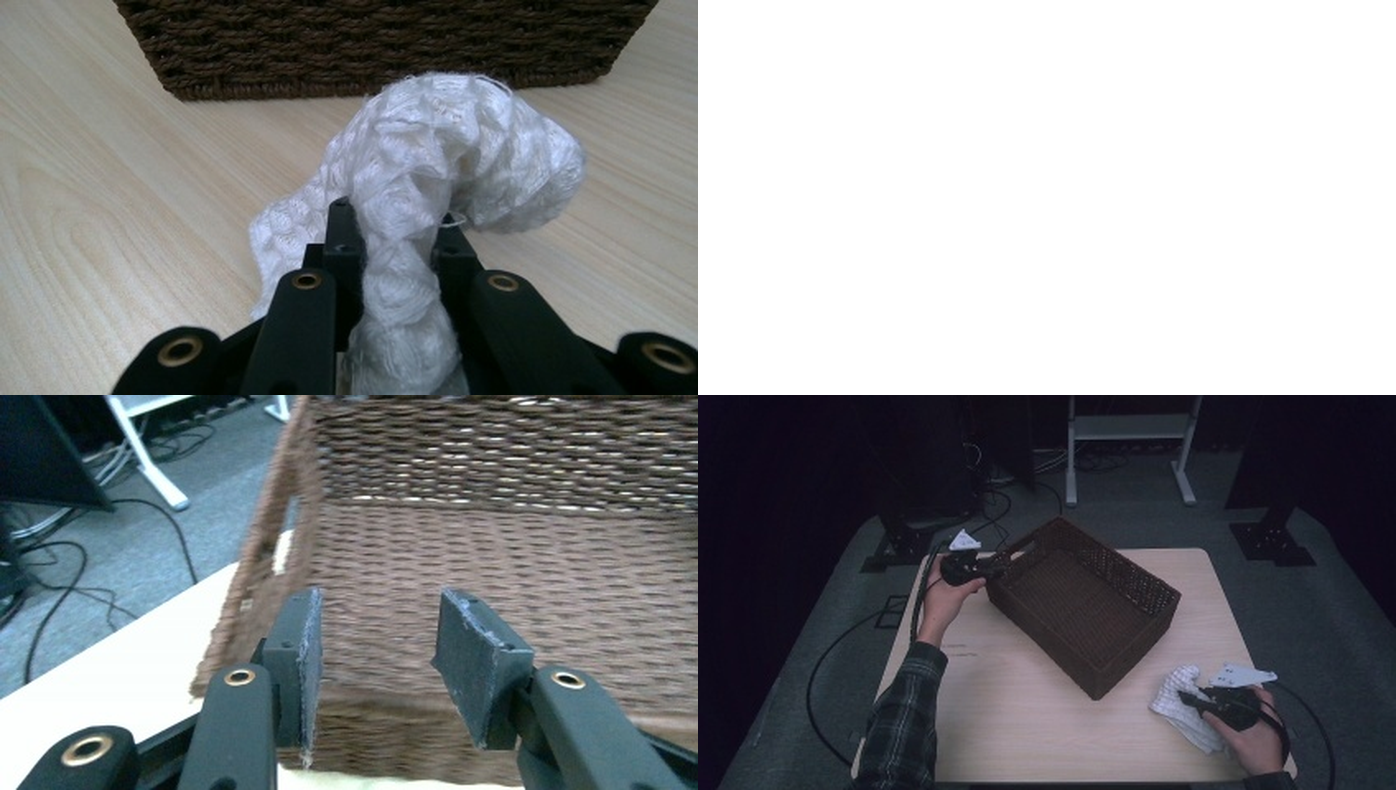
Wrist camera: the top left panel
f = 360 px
Can you tell how far the crumpled white textured cloth at (445, 173) is from the camera? Measure in m. Tell me briefly.
Answer: The depth is 0.080 m.
Compute the norm of the vector from the crumpled white textured cloth at (445, 173) to the point at (143, 110). Measure in m. Tell me briefly.
Answer: 0.190 m or so.
How much depth separates the point at (33, 308) from the point at (596, 54)? Measure in m. Tell me briefly.
Answer: Close to 0.047 m.
Tell me the distance from the camera to the point at (628, 124). Measure in m. Tell me briefly.
Answer: 0.195 m or so.
I'd like the distance from the camera to the point at (435, 23). Measure in m. Tell me briefly.
Answer: About 0.177 m.
closer one? the point at (143, 110) / the point at (515, 15)
Tell me briefly.
Answer: The point at (515, 15) is closer to the camera.
how far away is the point at (137, 230) from the point at (33, 308)
Measure in m. Tell me briefly.
Answer: 0.047 m
